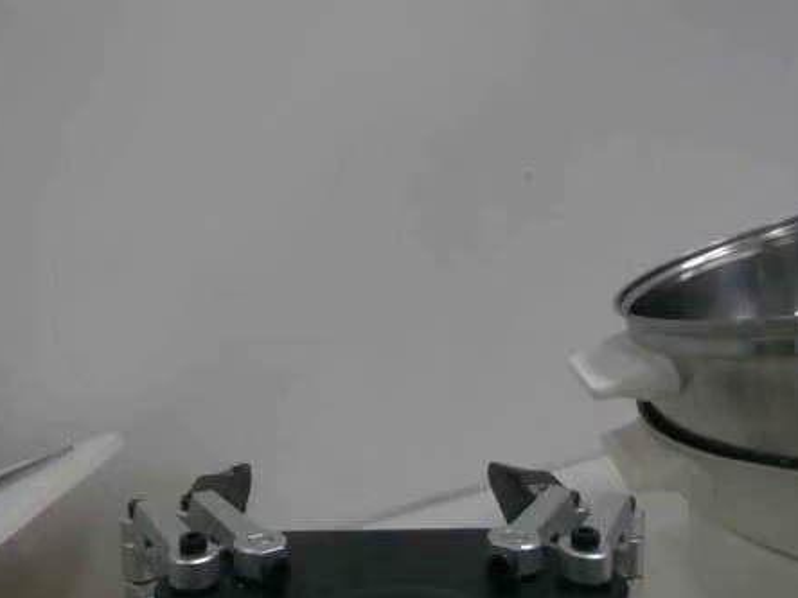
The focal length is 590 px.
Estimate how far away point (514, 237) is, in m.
0.643
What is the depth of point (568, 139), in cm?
62.3
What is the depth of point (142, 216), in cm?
67.6
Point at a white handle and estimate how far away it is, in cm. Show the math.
Location: (619, 370)
Edge pixels: (572, 367), (674, 367)
Size in the image = 674 - 572 = 102 px
Physical size ~ 6.1 cm
Depth = focal length * physical size / size in the image = 590 * 6.1 / 102 = 35.3 cm
